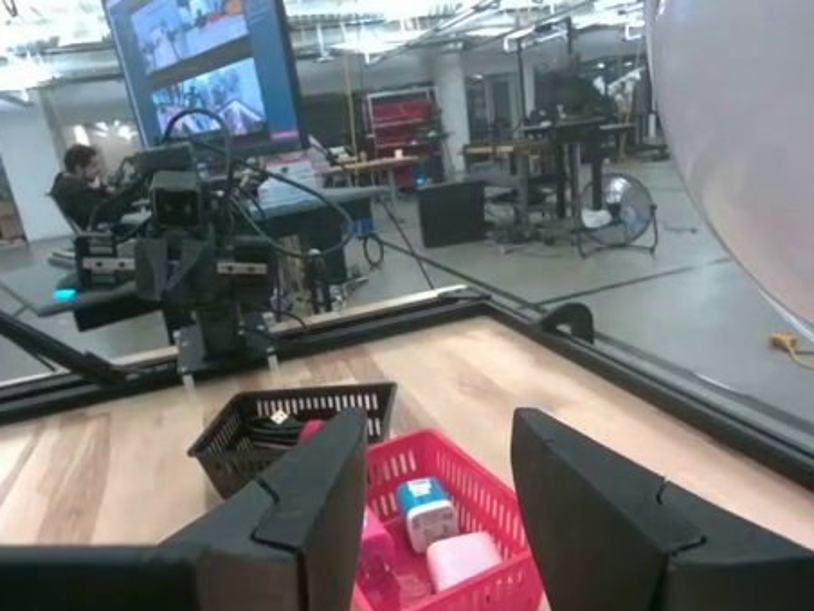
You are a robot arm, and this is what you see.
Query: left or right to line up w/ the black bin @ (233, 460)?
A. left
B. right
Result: A.
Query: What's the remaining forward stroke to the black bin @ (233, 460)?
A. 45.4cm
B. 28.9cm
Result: B.
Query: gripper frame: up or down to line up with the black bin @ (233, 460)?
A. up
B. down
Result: B.
